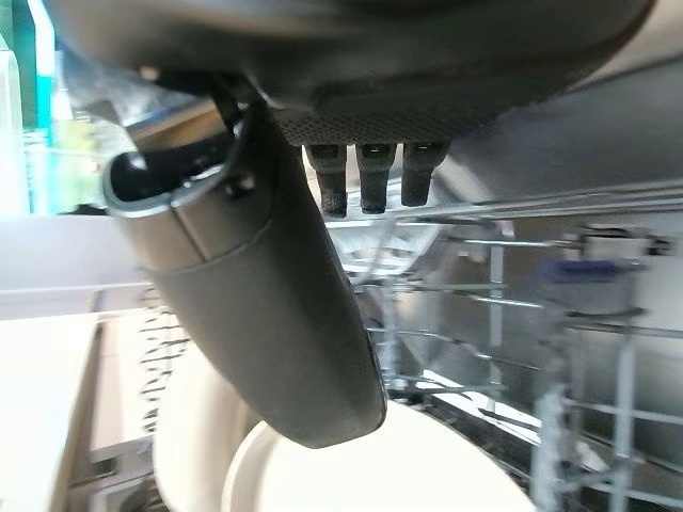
(1) So how far away from us is pixel (x=298, y=326) in this picture? Round it.
Solution: 3 inches
(2) How far does the camera sit from pixel (x=223, y=220)? Round it.
Solution: 2 inches
(3) pixel (x=225, y=244) further than 1 inch from cam
Solution: Yep
(4) If you measured straight from pixel (x=329, y=17) to pixel (x=266, y=441) with a ruler, what would you get? Round it.
Solution: 10 inches
(5) At what distance from the camera does pixel (x=362, y=131) appear? Round it.
Solution: 3 inches
(6) Which one's further back, pixel (x=266, y=441) or pixel (x=286, y=256)?
Solution: Pixel (x=266, y=441)
(7) Quick check: how far is pixel (x=298, y=326) from pixel (x=223, y=220)? Round it.
Solution: 1 inch
